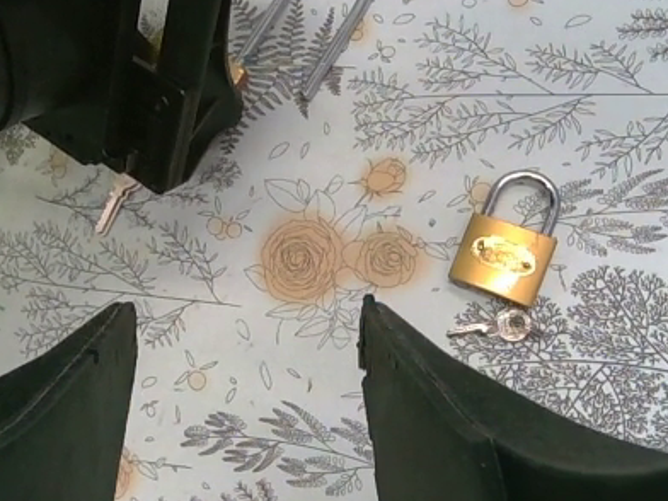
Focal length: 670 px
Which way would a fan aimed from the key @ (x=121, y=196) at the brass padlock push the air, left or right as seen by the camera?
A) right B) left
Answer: A)
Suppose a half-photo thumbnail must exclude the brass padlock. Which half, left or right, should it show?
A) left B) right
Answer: A)
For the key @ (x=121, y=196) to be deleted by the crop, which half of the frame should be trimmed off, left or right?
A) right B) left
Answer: B)
